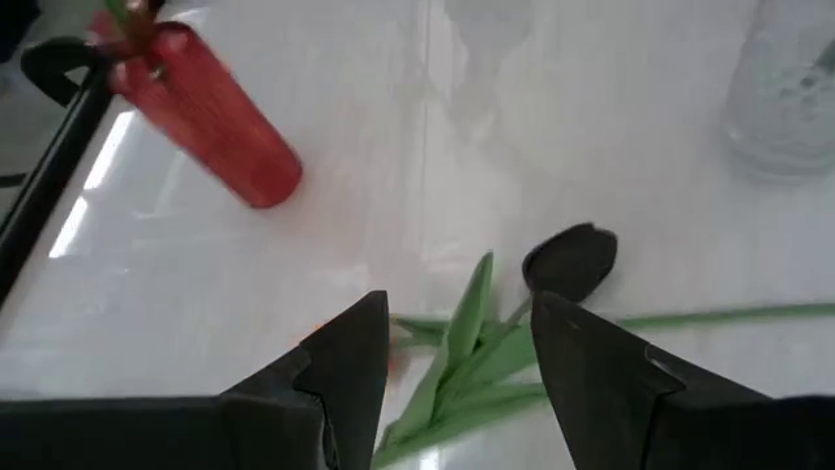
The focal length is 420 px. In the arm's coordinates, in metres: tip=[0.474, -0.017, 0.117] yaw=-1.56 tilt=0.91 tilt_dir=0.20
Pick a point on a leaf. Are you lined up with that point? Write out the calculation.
Leaf: pixel (457, 346)
Spot straight below the gripper: (499, 393)
Error right in the image ≈ -0.019 m
Error up in the image ≈ 0.022 m
Image right, in the arm's axes = (cos(yaw), sin(yaw)) = (cos(-1.56), sin(-1.56)) = (0.011, -1.000)
Image up, in the arm's axes = (-sin(yaw), cos(yaw)) = (1.000, 0.011)
Move = error right · image right + error up · image up = -0.019 · (0.011, -1.000) + 0.022 · (1.000, 0.011) = (0.022, 0.019) m
Goal = tip + move = (0.474, -0.017) + (0.022, 0.019) = (0.496, 0.002) m
Length of the move = √(0.022² + 0.019²) = 0.029 m
Lined up (within 0.02 m)? 0.029 ≥ 0.02, so no
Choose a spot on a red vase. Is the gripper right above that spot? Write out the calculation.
Red vase: pixel (175, 80)
Spot straight below the gripper: (499, 393)
Error right in the image ≈ -0.140 m
Error up in the image ≈ 0.138 m
Image right, in the arm's axes = (cos(yaw), sin(yaw)) = (cos(-1.56), sin(-1.56)) = (0.011, -1.000)
Image up, in the arm's axes = (-sin(yaw), cos(yaw)) = (1.000, 0.011)
Move = error right · image right + error up · image up = -0.140 · (0.011, -1.000) + 0.138 · (1.000, 0.011) = (0.136, 0.142) m
Goal = tip + move = (0.474, -0.017) + (0.136, 0.142) = (0.610, 0.125) m
Length of the move = √(0.136² + 0.142²) = 0.197 m
Lined up (within 0.02 m)? 0.197 ≥ 0.02, so no
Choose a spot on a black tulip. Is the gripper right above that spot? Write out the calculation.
Black tulip: pixel (566, 266)
Spot straight below the gripper: (499, 393)
Error right in the image ≈ 0.038 m
Error up in the image ≈ 0.050 m
Image right, in the arm's axes = (cos(yaw), sin(yaw)) = (cos(-1.56), sin(-1.56)) = (0.011, -1.000)
Image up, in the arm's axes = (-sin(yaw), cos(yaw)) = (1.000, 0.011)
Move = error right · image right + error up · image up = 0.038 · (0.011, -1.000) + 0.050 · (1.000, 0.011) = (0.050, -0.037) m
Goal = tip + move = (0.474, -0.017) + (0.050, -0.037) = (0.524, -0.054) m
Length of the move = √(0.050² + (-0.037)²) = 0.062 m
Lined up (within 0.02 m)? 0.062 ≥ 0.02, so no
